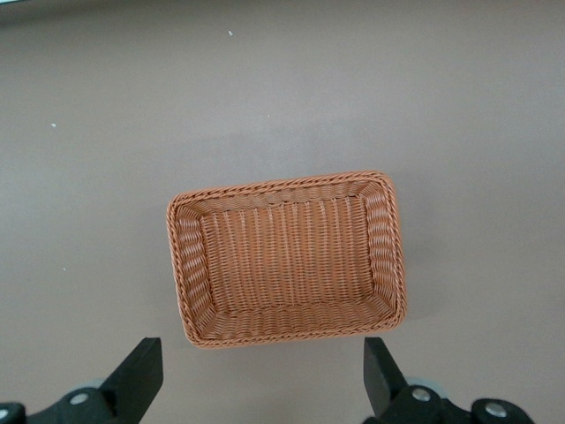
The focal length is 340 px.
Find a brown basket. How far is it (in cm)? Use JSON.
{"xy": [287, 260], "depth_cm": 57.1}
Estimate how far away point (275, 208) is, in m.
0.566
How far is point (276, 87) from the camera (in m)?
0.559
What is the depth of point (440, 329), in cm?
57.7
